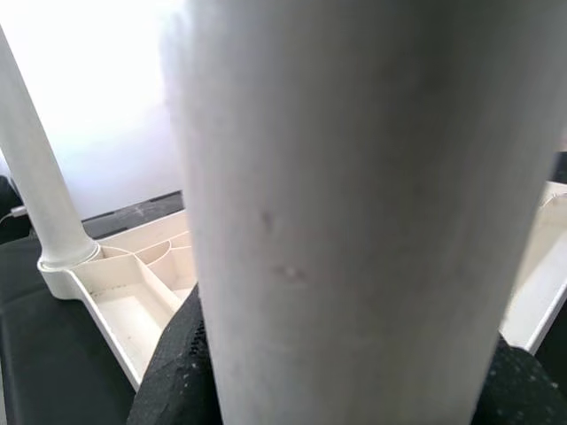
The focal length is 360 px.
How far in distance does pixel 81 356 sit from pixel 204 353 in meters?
0.264

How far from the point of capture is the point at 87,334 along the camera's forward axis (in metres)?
0.291

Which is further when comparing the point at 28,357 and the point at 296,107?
the point at 28,357

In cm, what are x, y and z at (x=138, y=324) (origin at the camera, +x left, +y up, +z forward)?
(11.8, -9.5, 29.1)

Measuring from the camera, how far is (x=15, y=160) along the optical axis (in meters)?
0.328

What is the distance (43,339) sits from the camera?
289mm

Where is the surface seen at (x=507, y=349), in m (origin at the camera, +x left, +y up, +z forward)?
(-0.042, -0.026, 0.066)

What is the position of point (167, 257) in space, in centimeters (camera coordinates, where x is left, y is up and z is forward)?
(11.3, -4.7, 34.9)

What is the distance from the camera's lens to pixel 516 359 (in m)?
0.064

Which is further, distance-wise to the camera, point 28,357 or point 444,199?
point 28,357

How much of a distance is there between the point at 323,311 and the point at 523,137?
35mm

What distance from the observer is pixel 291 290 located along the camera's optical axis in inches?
2.03

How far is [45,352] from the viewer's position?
0.277 meters

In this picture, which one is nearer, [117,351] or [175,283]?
[117,351]

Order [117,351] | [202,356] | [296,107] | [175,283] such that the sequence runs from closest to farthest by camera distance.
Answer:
[296,107], [202,356], [117,351], [175,283]

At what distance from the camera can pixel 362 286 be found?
1.95 inches

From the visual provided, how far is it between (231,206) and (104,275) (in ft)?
1.088

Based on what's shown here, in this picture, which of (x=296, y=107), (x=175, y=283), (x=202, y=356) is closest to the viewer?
(x=296, y=107)

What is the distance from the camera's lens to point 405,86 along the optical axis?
0.040 m

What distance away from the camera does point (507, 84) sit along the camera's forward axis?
1.64 inches

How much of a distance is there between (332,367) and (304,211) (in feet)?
0.088

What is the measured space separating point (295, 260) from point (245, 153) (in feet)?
0.053

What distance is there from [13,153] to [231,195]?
370 millimetres
